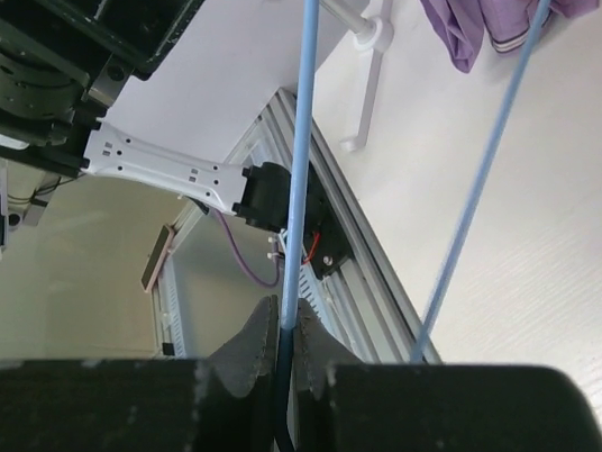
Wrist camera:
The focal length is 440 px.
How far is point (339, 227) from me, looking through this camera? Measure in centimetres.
approx. 63.1 cm
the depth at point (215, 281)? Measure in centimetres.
approx. 87.2 cm
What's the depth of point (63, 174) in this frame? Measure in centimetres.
approx. 50.9 cm
